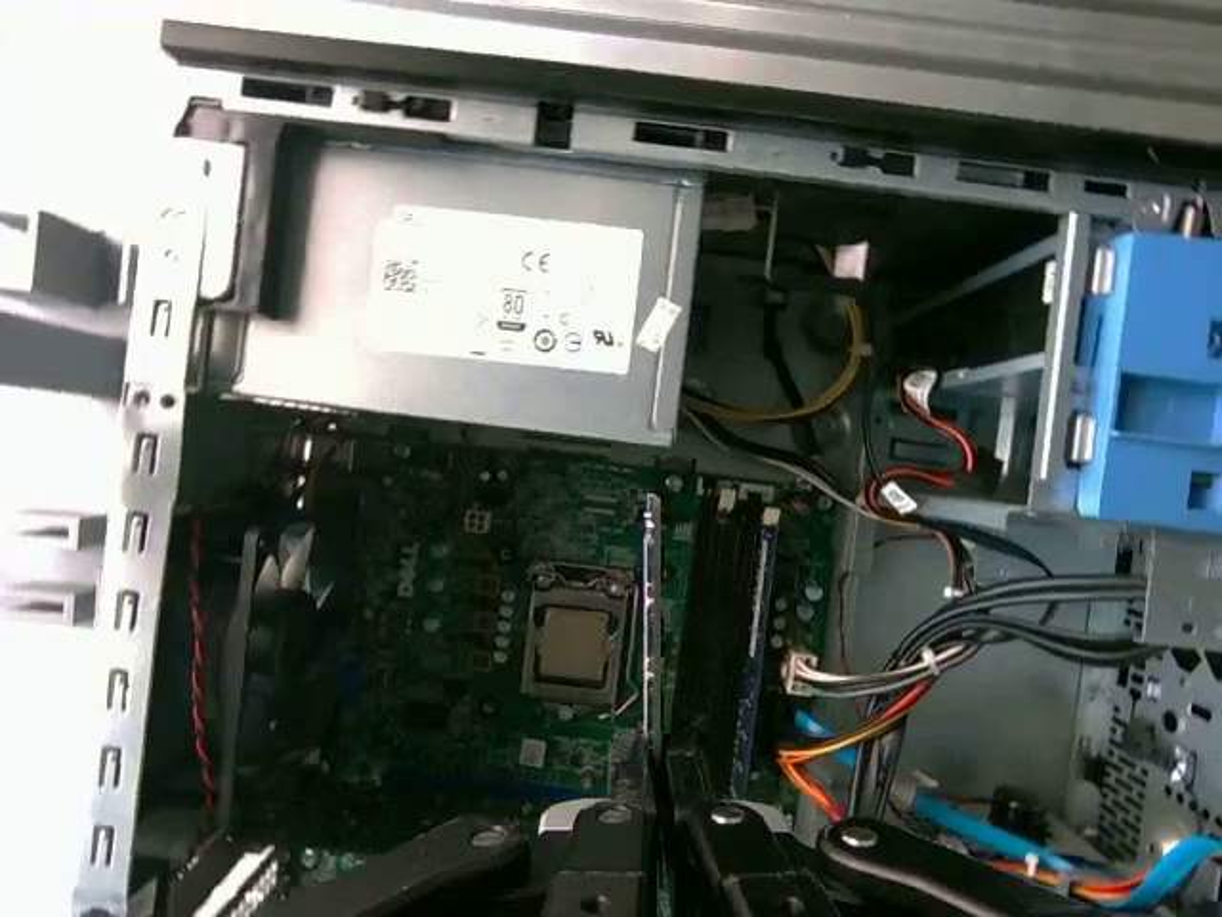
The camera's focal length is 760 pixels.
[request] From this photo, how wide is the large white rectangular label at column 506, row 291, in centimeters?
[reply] 4.2 centimeters.
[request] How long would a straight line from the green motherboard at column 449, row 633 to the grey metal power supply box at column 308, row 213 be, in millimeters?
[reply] 212 millimeters.
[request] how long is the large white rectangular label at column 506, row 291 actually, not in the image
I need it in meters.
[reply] 0.078 meters.
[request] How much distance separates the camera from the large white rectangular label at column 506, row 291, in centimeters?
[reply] 22.2 centimeters.
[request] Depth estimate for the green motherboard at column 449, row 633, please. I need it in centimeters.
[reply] 36.5 centimeters.
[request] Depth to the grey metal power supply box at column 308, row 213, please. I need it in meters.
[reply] 0.221 meters.
